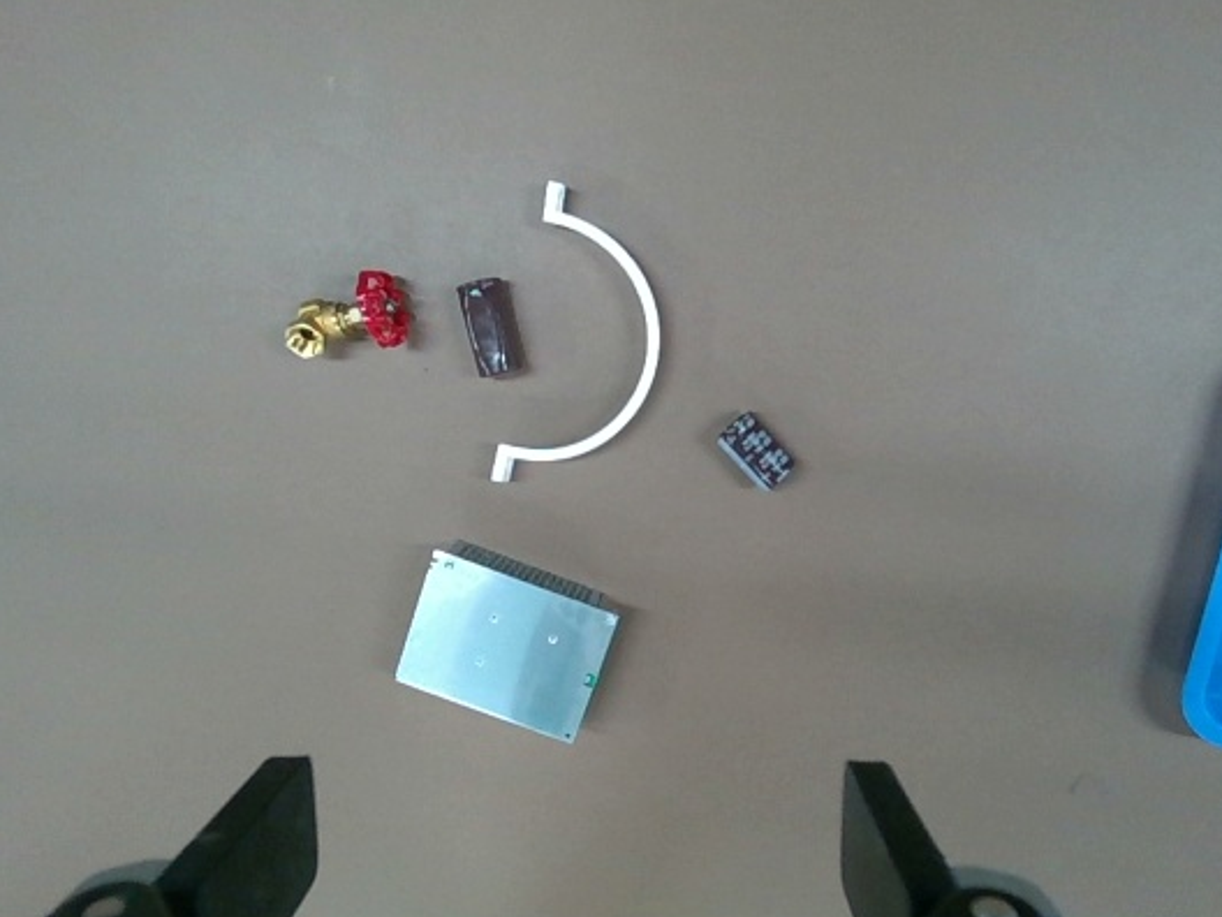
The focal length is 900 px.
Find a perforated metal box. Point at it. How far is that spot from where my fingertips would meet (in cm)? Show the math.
Where the fingertips would meet: pixel (578, 810), depth: about 16.4 cm
Perforated metal box: pixel (505, 640), depth: about 60.4 cm
Forward = object depth - fingertip depth = 60.4 - 16.4 = 44.0 cm
Right of the fingertips: about -7.6 cm
Down from the fingertips: about 5.2 cm
Total distance = sqrt(forward^2 + right^2 + down^2) = sqrt(44.0^2 + (-7.6)^2 + 5.2^2) = 45.0 cm
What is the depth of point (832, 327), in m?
0.59
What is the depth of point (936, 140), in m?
0.57
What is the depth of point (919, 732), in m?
0.63
